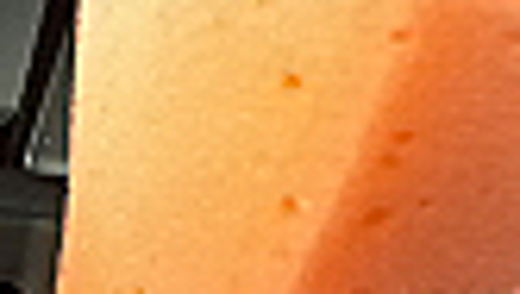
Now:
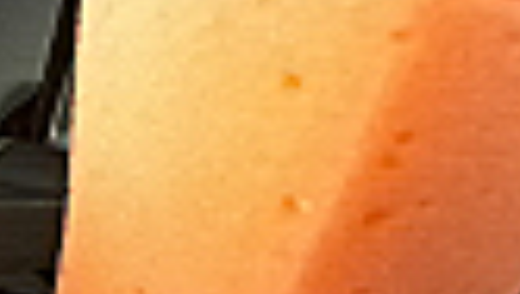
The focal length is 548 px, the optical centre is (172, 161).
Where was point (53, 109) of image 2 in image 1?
[28, 139]
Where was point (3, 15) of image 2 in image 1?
out of view
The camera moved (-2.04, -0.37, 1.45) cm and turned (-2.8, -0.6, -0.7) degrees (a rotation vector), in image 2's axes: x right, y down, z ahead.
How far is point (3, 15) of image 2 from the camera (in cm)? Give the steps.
Same point in image 1: out of view, so can't triangulate
Depth by eye ≈ 52.5 cm
